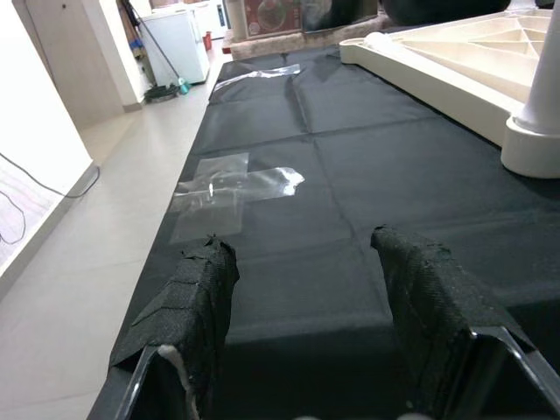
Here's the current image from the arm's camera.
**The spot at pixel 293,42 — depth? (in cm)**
119.3 cm

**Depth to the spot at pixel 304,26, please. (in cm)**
117.2 cm

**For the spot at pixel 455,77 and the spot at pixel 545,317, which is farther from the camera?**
the spot at pixel 455,77

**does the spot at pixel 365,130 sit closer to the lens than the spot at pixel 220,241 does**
no

